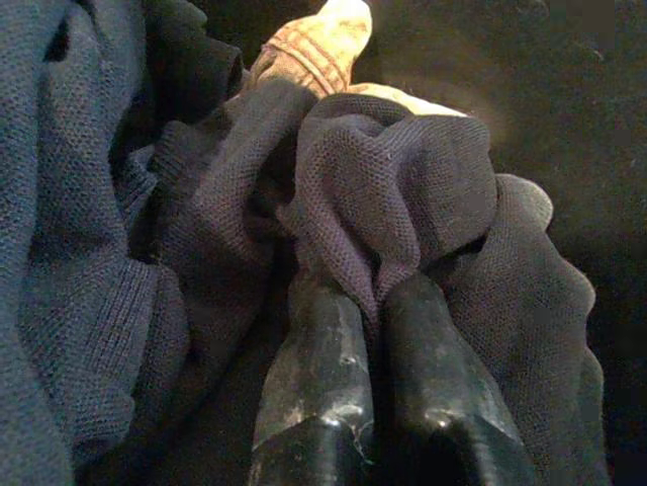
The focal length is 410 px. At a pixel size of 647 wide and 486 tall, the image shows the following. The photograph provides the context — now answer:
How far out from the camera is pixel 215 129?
4.21 inches

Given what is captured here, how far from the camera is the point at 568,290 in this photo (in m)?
0.09

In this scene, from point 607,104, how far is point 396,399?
130mm

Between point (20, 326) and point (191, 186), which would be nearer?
point (20, 326)

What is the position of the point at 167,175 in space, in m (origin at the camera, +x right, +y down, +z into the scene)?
(-0.038, -0.016, 0.098)

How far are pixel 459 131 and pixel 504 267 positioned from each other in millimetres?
32

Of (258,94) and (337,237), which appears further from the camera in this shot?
(258,94)

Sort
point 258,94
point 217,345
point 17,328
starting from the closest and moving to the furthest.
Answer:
point 17,328 < point 217,345 < point 258,94

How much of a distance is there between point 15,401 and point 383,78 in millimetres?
176

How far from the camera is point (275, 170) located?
0.10m

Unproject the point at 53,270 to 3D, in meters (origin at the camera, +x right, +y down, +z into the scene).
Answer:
(-0.047, 0.005, 0.071)

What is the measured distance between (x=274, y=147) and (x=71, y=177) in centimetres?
4.5

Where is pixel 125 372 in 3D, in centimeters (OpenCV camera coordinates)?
(-3.5, 2.3, 7.1)

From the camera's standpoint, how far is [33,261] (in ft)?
0.23

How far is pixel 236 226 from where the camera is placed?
0.303ft

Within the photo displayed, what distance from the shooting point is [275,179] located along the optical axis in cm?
9.9

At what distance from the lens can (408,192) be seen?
8.0 centimetres

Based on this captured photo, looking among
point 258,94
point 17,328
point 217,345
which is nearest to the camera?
point 17,328

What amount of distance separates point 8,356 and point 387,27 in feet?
0.56

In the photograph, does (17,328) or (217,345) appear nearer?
(17,328)

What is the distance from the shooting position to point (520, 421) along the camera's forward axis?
3.13 inches

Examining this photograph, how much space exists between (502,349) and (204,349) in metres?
0.06

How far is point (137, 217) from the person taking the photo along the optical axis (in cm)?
9.3
